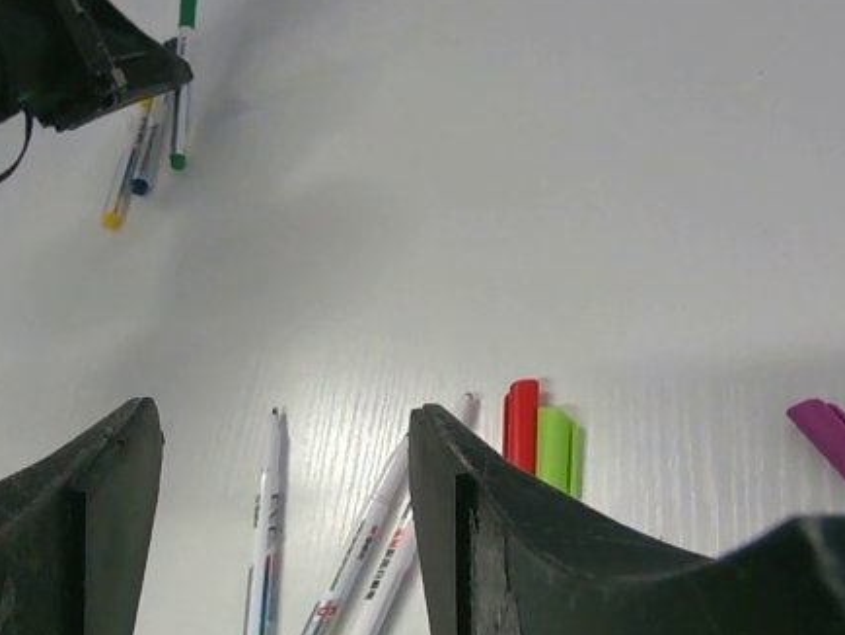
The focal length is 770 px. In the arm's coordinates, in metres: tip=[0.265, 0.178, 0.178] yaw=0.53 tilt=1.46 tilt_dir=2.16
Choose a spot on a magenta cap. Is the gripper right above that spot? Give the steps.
Magenta cap: at (842, 443)
Where the gripper would land: (546, 590)
Gap right in the picture ≈ 0.102 m
Gap up in the picture ≈ 0.032 m
Picture right, in the arm's axes = (cos(yaw), sin(yaw)) = (cos(0.53), sin(0.53)) = (0.863, 0.506)
Picture up, in the arm's axes = (-sin(yaw), cos(yaw)) = (-0.506, 0.863)
Move = gap right * picture right + gap up * picture up = 0.102 * (0.863, 0.506) + 0.032 * (-0.506, 0.863) = (0.072, 0.079) m
Goal = tip + move = (0.265, 0.178) + (0.072, 0.079) = (0.337, 0.257) m
Length of the move = sqrt(0.072^2 + 0.079^2) = 0.107 m
Lined up (within 0.02 m)? 0.107 >= 0.02, so no
